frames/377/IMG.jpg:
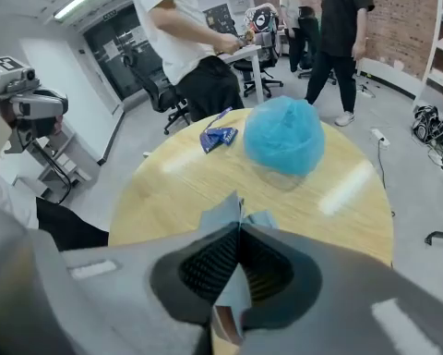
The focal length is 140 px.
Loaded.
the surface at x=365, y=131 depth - 3.0 ft
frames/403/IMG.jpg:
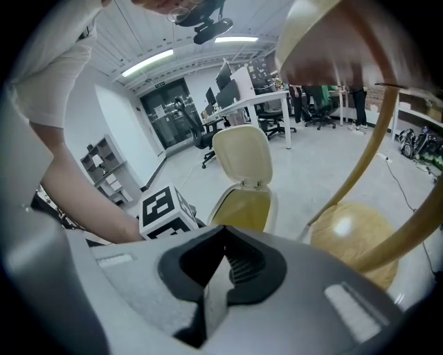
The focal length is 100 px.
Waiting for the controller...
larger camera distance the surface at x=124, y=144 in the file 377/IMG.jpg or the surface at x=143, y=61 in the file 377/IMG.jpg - The surface at x=143, y=61 in the file 377/IMG.jpg
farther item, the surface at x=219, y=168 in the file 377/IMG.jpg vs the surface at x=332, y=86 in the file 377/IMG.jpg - The surface at x=332, y=86 in the file 377/IMG.jpg
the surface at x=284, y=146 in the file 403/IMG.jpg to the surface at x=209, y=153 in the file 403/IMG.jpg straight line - 4.3 ft
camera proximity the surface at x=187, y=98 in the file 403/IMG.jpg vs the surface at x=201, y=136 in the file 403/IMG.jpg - The surface at x=201, y=136 in the file 403/IMG.jpg
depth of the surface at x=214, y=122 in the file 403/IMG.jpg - 4.3 ft
